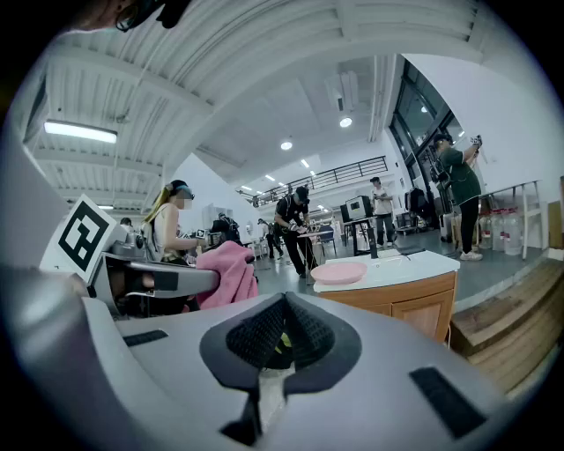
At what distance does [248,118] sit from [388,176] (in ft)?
19.178

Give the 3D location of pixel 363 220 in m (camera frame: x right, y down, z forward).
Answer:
(1.571, -0.146, 2.480)

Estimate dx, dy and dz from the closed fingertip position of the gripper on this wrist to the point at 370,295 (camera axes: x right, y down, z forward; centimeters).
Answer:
(32.2, 19.9, 31.1)

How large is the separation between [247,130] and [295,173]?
116.90 inches

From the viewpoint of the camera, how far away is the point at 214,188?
3.798 meters

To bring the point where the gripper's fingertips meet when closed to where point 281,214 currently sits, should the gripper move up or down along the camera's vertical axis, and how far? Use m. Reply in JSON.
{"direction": "up", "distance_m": 0.267}

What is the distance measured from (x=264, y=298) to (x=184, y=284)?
98 mm

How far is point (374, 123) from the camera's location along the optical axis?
3824 millimetres

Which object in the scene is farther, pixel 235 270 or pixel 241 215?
pixel 241 215

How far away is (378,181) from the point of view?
2.855 m

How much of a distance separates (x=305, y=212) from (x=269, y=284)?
4.422 feet

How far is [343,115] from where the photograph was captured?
13.056 feet

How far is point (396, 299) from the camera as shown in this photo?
375mm

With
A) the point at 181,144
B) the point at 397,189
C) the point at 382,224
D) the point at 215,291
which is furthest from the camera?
the point at 397,189

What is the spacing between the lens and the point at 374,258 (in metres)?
0.700

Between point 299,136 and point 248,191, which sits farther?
point 248,191

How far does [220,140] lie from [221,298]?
5983mm

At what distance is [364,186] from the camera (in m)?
5.106

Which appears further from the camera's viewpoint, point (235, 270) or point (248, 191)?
point (248, 191)

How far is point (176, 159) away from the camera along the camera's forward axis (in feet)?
6.041

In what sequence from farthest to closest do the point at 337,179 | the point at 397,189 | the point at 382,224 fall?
the point at 337,179
the point at 397,189
the point at 382,224

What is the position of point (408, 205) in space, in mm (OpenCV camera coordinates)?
(4007, -727, 3429)

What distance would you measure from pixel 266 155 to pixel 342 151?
357.8cm

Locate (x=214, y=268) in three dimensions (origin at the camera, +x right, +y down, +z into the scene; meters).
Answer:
(-0.091, 0.052, 0.156)

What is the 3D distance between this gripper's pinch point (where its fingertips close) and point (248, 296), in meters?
0.096

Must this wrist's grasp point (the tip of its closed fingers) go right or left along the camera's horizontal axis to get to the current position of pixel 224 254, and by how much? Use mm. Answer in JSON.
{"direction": "left", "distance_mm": 78}

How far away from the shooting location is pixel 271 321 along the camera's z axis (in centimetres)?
8.4
